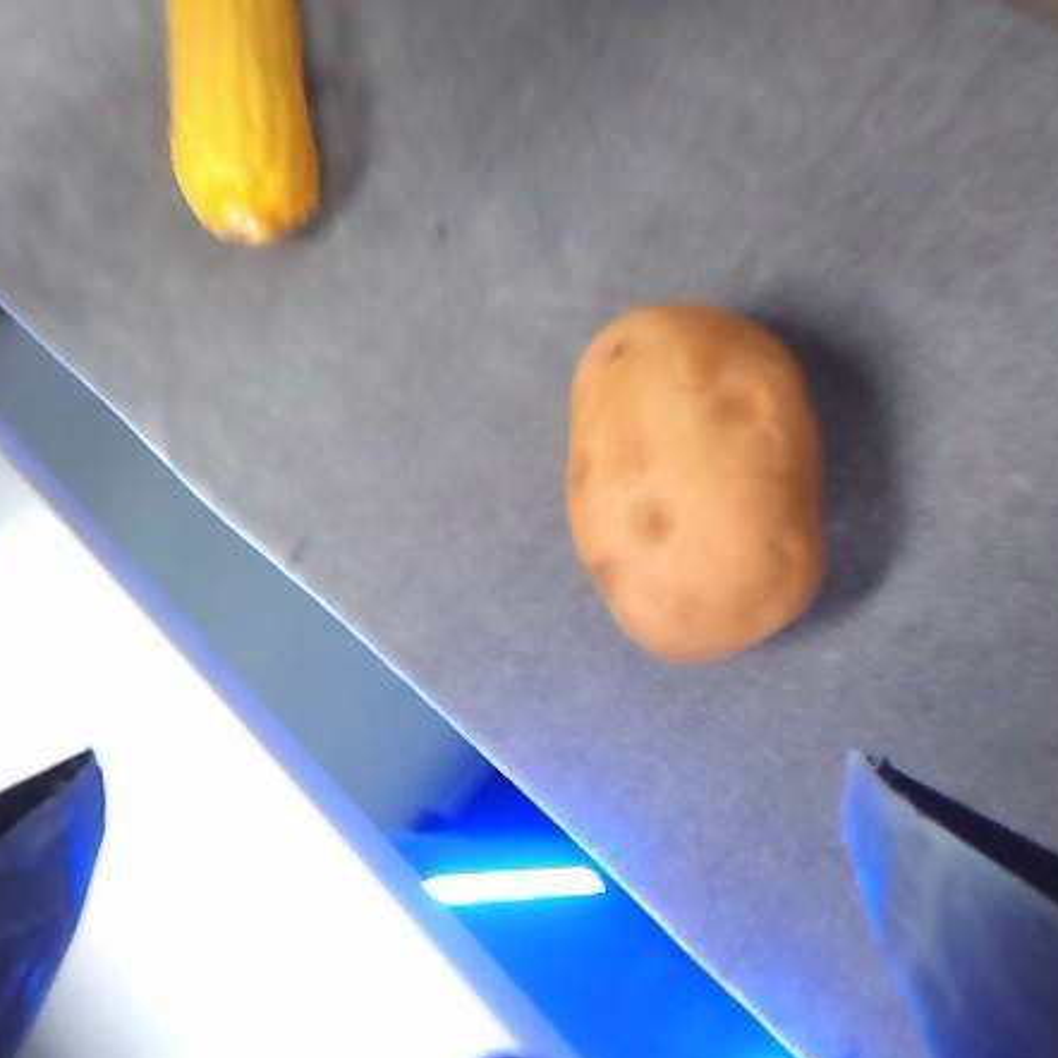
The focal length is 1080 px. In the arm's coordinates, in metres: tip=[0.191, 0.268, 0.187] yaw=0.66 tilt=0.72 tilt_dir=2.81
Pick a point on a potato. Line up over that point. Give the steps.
Potato: pixel (697, 448)
Going straight down, the gripper lands at: (791, 822)
Error right in the picture ~ -0.007 m
Error up in the picture ~ 0.084 m
Picture right, in the arm's axes = (cos(yaw), sin(yaw)) = (cos(0.66), sin(0.66)) = (0.790, 0.613)
Picture up, in the arm's axes = (-sin(yaw), cos(yaw)) = (-0.613, 0.790)
Move = error right * picture right + error up * picture up = -0.007 * (0.790, 0.613) + 0.084 * (-0.613, 0.790) = (-0.057, 0.062) m
Target = tip + move = (0.191, 0.268) + (-0.057, 0.062) = (0.134, 0.330) m
Length of the move = sqrt((-0.057)**2 + 0.062**2) = 0.084 m
Lined up to begin with (within 0.02 m)? 0.084 >= 0.02, so no
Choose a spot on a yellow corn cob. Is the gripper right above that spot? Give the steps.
Yellow corn cob: pixel (240, 118)
Going straight down, the gripper lands at: (791, 822)
Error right in the picture ~ -0.160 m
Error up in the picture ~ 0.221 m
Picture right, in the arm's axes = (cos(yaw), sin(yaw)) = (cos(0.66), sin(0.66)) = (0.790, 0.613)
Picture up, in the arm's axes = (-sin(yaw), cos(yaw)) = (-0.613, 0.790)
Move = error right * picture right + error up * picture up = -0.160 * (0.790, 0.613) + 0.221 * (-0.613, 0.790) = (-0.262, 0.077) m
Target = tip + move = (0.191, 0.268) + (-0.262, 0.077) = (-0.071, 0.345) m
Length of the move = sqrt((-0.262)**2 + 0.077**2) = 0.273 m
Lined up (within 0.02 m)? 0.273 >= 0.02, so no
